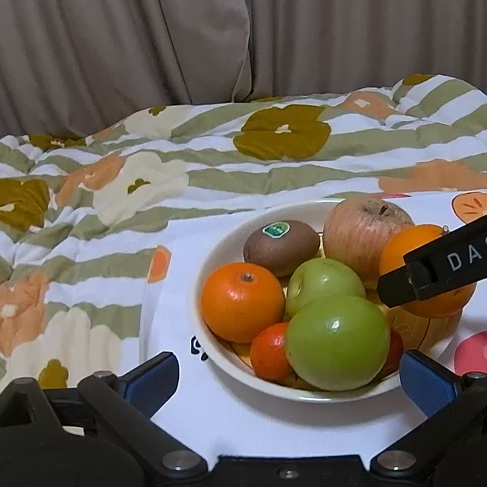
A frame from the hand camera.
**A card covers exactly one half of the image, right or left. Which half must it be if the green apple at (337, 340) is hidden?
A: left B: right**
B

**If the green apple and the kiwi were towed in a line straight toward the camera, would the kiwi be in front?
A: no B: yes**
A

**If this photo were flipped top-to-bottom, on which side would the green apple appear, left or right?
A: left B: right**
B

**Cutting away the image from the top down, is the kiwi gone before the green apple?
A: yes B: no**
A

